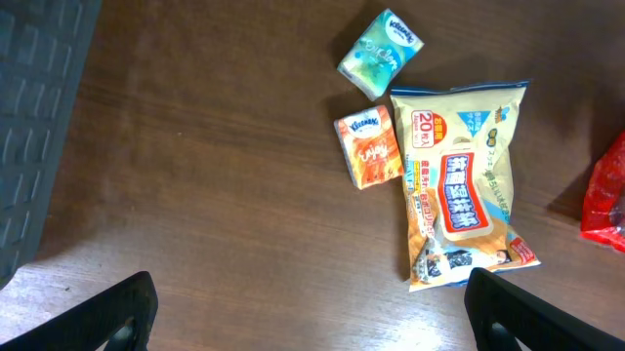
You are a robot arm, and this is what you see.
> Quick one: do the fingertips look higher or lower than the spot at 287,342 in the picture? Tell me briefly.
In the picture, the fingertips appear higher than the spot at 287,342.
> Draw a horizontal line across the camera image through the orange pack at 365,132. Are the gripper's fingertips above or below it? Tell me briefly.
The gripper's fingertips appear below the orange pack at 365,132 in the camera image.
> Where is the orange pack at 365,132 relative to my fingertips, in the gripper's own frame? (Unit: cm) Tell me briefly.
Shift 5.1cm to the right, 2.6cm down and 22.8cm forward.
